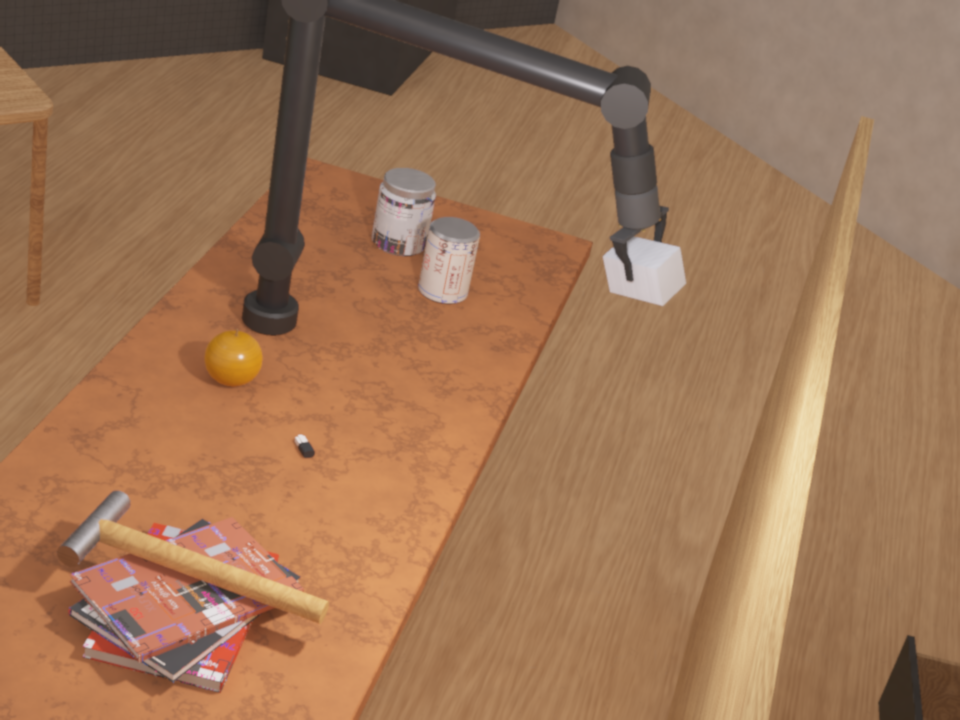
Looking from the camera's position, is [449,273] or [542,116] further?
[542,116]

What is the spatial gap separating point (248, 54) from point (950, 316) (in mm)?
2123

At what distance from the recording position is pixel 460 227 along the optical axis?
7.693 feet

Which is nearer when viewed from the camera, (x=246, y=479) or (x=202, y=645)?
(x=202, y=645)

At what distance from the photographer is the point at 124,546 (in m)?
1.719

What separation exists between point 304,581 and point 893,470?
1996 millimetres

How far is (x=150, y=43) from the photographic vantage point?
455.1 centimetres

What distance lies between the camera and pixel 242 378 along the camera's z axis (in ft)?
6.779

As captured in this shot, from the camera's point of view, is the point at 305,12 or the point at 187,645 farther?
the point at 305,12

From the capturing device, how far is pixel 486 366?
2248 millimetres

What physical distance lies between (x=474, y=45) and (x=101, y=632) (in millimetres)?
827

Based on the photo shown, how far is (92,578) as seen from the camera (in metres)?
1.690

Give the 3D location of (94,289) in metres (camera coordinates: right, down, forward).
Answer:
(-0.836, -0.153, 3.499)

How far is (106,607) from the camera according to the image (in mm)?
1657

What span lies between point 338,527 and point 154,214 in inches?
82.54

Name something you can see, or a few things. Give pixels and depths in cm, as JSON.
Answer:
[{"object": "can", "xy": [448, 260], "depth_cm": 232.8}, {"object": "hammer", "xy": [181, 560], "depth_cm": 170.7}]

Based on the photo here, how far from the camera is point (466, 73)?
4909 millimetres

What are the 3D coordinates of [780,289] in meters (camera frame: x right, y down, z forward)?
(0.761, -0.179, 4.090)
